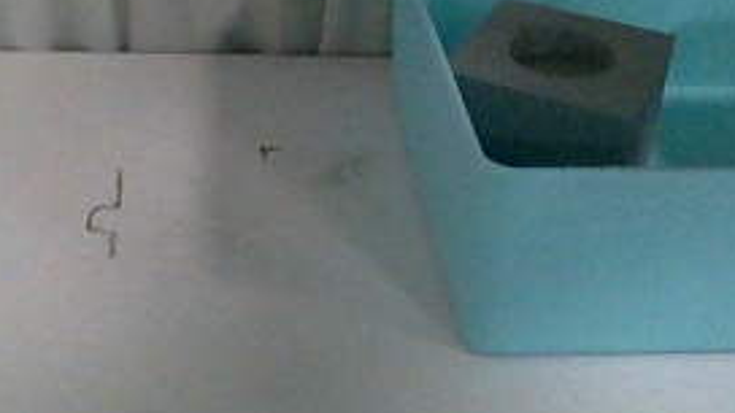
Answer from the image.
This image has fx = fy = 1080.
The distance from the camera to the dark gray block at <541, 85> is 19.4 inches.
